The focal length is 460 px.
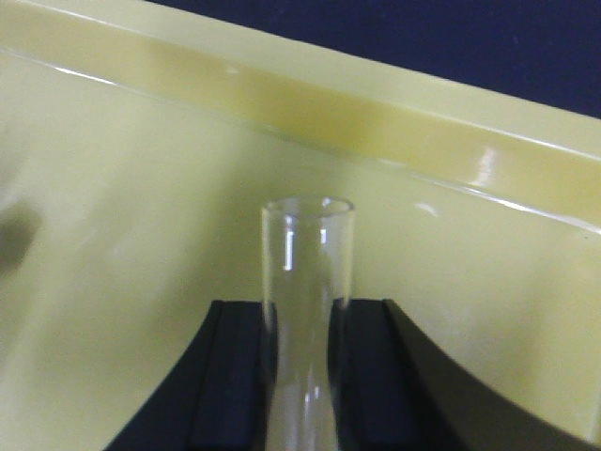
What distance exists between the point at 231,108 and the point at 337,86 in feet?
0.166

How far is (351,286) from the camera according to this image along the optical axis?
18.1 cm

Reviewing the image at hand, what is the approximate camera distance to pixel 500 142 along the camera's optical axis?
0.518 feet

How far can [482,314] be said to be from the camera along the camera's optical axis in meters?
0.174

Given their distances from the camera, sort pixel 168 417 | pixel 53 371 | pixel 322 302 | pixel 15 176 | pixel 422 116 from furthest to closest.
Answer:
1. pixel 15 176
2. pixel 53 371
3. pixel 422 116
4. pixel 322 302
5. pixel 168 417

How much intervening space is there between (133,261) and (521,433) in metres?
0.159

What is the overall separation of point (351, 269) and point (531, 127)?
80 mm

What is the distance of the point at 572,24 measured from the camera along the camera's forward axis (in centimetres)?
19.6

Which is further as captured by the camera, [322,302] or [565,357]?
[565,357]

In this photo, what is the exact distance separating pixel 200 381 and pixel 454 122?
12.0cm

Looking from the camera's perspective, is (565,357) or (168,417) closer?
(168,417)

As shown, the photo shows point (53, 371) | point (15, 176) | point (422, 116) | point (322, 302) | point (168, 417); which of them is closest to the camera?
point (168, 417)

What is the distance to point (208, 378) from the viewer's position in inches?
3.27

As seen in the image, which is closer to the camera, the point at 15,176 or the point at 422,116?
the point at 422,116

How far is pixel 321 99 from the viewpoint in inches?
6.69

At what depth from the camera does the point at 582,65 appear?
0.627 feet

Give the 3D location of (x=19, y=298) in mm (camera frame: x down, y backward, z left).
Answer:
(36, -190, 114)

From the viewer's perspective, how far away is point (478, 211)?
0.181 metres

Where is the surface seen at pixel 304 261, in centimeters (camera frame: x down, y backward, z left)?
(1.2, -11.0, -0.1)

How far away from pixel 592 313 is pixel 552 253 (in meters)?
0.025

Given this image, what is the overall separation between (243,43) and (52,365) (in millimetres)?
144

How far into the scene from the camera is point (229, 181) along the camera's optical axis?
0.643ft

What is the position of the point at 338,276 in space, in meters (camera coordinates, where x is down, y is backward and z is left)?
(0.016, -0.108, -0.009)
